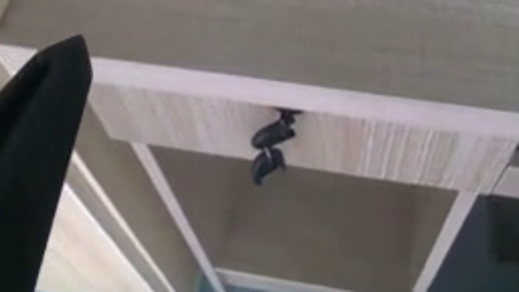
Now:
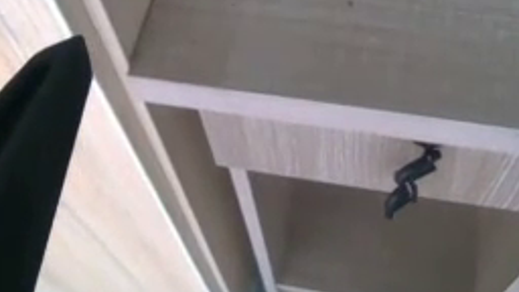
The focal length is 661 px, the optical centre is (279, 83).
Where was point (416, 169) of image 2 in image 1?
[272, 133]
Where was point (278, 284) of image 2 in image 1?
[216, 268]
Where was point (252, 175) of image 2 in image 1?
[155, 150]
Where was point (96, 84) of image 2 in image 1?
out of view
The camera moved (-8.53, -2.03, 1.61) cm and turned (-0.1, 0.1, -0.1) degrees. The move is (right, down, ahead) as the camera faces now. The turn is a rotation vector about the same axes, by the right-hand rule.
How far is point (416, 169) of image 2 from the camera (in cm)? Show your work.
In image 1: (272, 133)
Lens distortion: small
With the camera's turn undone = (272, 133) rotated by (0.1, -0.1, 0.1) degrees = (271, 132)
Shift in x = 271 - 416 = -145 px
Pixels from centre = 271 - 279 = -8 px
Depth = (focal length * move right - pixels from centre * move ahead) / shift = (661 * (-8.53) - (-8) * 1.61) / (-145) = (-5638.33 - (-12.88)) / (-145) = -5625.45 / (-145) = 38.8 cm
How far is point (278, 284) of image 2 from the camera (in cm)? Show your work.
In image 1: (216, 268)
Lens distortion: small
With the camera's turn undone = (216, 268) rotated by (0.1, -0.1, 0.1) degrees = (215, 267)
Shift in x = 215 - 278 = -63 px
Pixels from centre = 215 - 279 = -64 px
Depth = (focal length * move right - pixels from centre * move ahead) / shift = (661 * (-8.53) - (-64) * 1.61) / (-63) = (-5638.33 - (-103.04)) / (-63) = -5535.29 / (-63) = 87.9 cm
